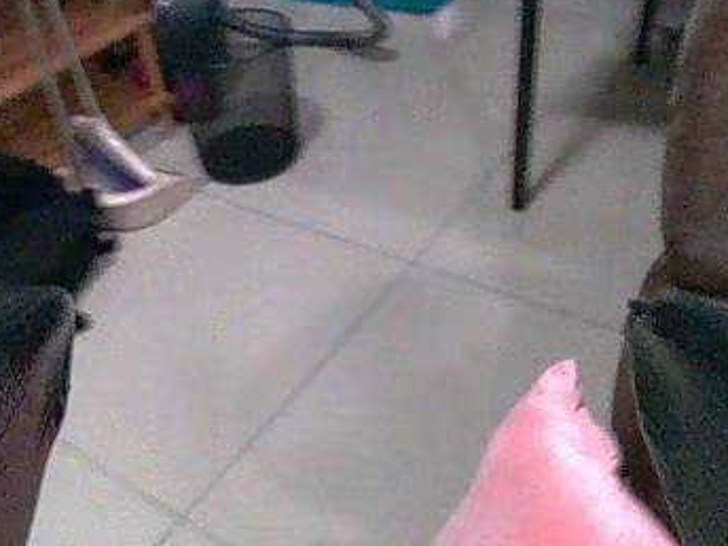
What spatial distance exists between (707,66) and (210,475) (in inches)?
28.93

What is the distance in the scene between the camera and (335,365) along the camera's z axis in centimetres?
119.7

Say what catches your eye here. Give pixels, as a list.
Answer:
- black bin (242, 113)

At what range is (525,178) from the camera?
4.611 ft

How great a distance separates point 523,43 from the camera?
4.083ft

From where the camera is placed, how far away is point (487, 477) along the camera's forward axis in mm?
742

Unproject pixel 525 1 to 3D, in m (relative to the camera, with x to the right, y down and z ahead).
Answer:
(0.225, -0.378, 1.206)

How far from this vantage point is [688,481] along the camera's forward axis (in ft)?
0.31

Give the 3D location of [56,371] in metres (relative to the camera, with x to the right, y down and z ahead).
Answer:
(-0.035, 0.011, 0.094)

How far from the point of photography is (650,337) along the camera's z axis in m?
0.10

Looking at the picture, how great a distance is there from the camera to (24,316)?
8.2 centimetres

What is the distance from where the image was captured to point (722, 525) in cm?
8.8
